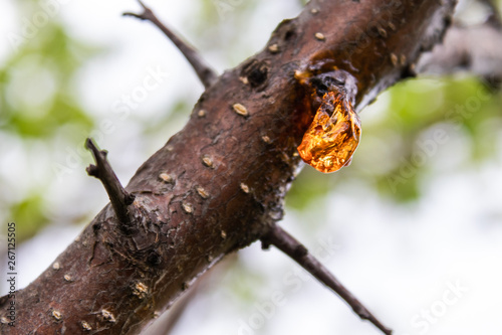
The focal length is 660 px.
<question>Any idea how wide the tree resin is?
(A) 5.4 cm
(B) 1.5 cm
(C) 2.9 cm</question>
<answer>(B) 1.5 cm</answer>
<question>How long is the branch fork near x=109, y=183 at its longest point?
(A) 4.9 cm
(B) 2.3 cm</question>
<answer>(B) 2.3 cm</answer>
<question>Camera-to-tree resin range?
(A) 9.6 cm
(B) 18.8 cm</question>
<answer>(B) 18.8 cm</answer>
